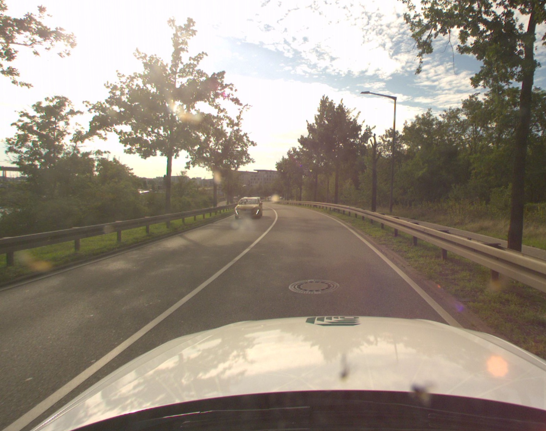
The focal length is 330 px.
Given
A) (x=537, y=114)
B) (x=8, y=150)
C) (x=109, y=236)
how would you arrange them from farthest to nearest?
(x=537, y=114), (x=8, y=150), (x=109, y=236)

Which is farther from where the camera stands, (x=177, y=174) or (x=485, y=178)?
(x=177, y=174)

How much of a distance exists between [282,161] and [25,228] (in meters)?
53.5

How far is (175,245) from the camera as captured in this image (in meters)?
11.5

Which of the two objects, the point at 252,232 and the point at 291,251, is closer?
the point at 291,251

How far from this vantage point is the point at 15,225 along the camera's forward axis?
1303 cm

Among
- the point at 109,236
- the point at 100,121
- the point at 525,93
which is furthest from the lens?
the point at 100,121

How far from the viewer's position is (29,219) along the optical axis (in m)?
13.7

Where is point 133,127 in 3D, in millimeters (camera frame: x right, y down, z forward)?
(-6204, -4024, 16002)

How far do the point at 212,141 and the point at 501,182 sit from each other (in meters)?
25.6

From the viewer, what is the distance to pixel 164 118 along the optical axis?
626 inches

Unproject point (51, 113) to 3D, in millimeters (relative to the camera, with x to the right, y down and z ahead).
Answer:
(-10472, -4956, 17540)

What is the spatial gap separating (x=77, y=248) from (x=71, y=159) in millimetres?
11003

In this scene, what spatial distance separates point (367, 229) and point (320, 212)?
15503 mm

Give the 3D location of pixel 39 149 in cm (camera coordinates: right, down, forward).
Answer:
(-1143, -334, 1839)

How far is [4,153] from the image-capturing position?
59.0 feet

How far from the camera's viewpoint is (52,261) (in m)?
8.53

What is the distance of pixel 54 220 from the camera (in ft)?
48.3

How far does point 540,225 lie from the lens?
11244 millimetres

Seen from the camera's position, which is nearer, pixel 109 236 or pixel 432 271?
pixel 432 271

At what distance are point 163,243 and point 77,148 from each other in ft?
34.5

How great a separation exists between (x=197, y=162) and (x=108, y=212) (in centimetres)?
1350

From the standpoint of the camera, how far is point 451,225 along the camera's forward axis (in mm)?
13828
